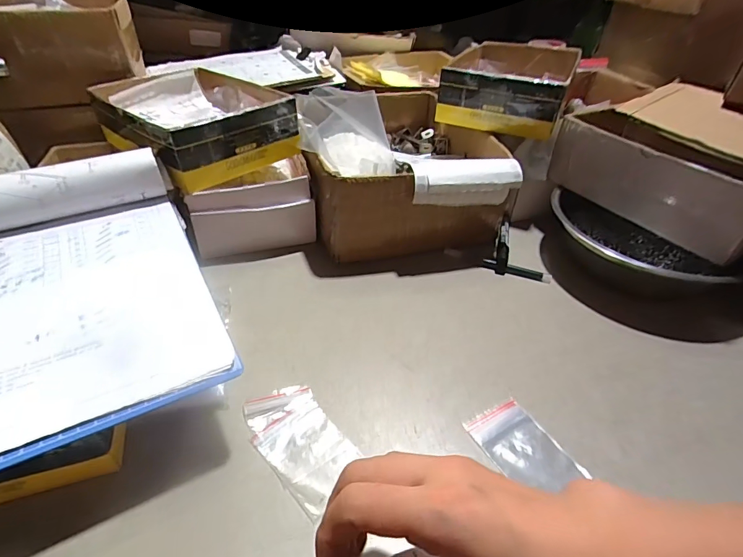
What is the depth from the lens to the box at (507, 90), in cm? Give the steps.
Opposite edges: (438, 89), (569, 89)
True size across the view ≈ 22.5 cm
Apparent size = 569 - 438 = 131 px
Focal length ≈ 410 px
Distance = focal length × true size / apparent size = 410 × 22.5 / 131 = 70.4 cm
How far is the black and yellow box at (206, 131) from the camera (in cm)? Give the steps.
Opposite edges: (104, 138), (297, 107)
True size across the view ≈ 27.2 cm
Apparent size = √((297 - 104)² + (138 - 107)²) = 195 px
Distance = focal length × true size / apparent size = 410 × 27.2 / 195 = 57.2 cm
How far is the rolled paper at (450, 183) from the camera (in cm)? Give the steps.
Opposite edges: (397, 163), (521, 169)
True size across the view ≈ 15.7 cm
Apparent size = √((521 - 397)² + (169 - 163)²) = 124 px
Distance = focal length × true size / apparent size = 410 × 15.7 / 124 = 51.9 cm
